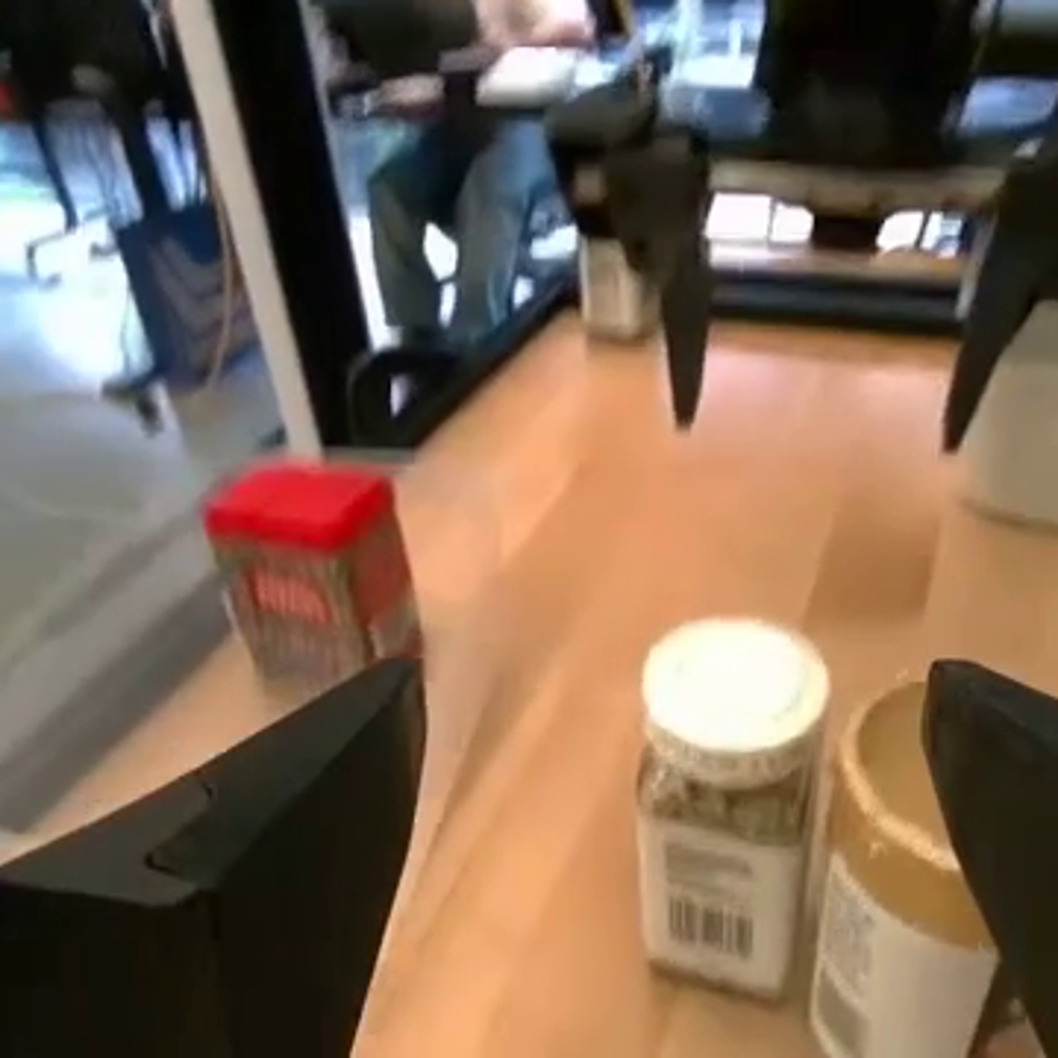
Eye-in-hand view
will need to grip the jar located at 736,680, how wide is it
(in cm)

4.1 cm

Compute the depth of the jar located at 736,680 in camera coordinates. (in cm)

22.9 cm

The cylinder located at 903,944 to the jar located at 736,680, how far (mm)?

67 mm

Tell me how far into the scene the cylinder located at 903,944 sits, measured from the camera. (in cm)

19.1 cm

